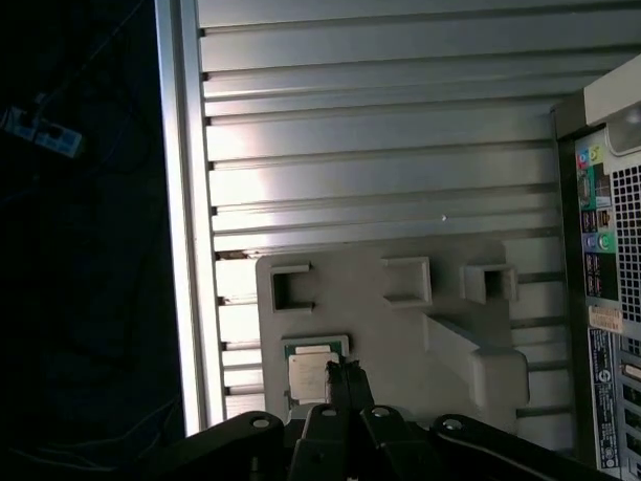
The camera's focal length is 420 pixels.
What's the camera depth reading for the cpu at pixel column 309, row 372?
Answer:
Maybe 14 in.
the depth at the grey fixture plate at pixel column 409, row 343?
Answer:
I'd estimate 14 in.
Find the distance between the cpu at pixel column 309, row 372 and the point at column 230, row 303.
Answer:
Around 4 in, point to point.
